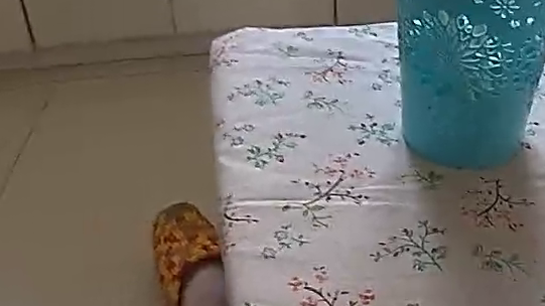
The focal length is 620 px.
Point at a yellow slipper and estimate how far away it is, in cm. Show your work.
Position in the image: (186, 242)
Edge pixels: (158, 280), (204, 215)
Size in pixels = √((204 − 158)² + (280 − 215)²) = 80 px
Real size ≈ 11.7 cm
Distance from the camera = focal length × real size / size in pixels = 620 × 11.7 / 80 = 90.7 cm
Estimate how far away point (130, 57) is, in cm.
139.8
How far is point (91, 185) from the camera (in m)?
1.096
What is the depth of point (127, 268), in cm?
94.4
